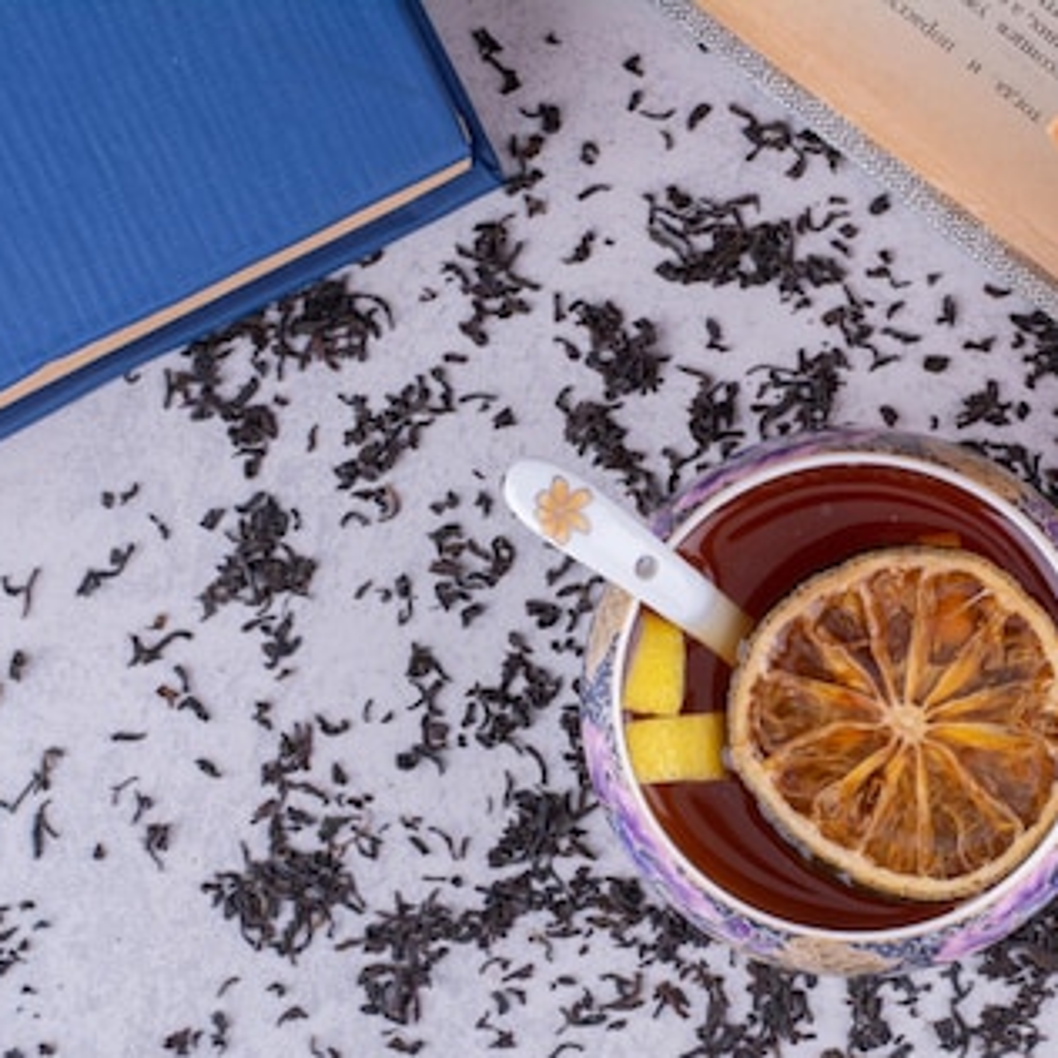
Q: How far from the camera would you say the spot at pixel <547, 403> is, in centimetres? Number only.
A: 61.8
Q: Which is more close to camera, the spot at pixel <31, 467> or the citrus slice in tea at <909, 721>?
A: citrus slice in tea at <909, 721>
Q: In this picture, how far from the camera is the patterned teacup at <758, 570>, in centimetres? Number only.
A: 53.3
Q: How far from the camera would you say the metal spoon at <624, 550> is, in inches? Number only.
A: 19.2
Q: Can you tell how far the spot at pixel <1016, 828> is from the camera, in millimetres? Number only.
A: 510
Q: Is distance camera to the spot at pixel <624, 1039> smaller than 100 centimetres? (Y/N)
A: Y
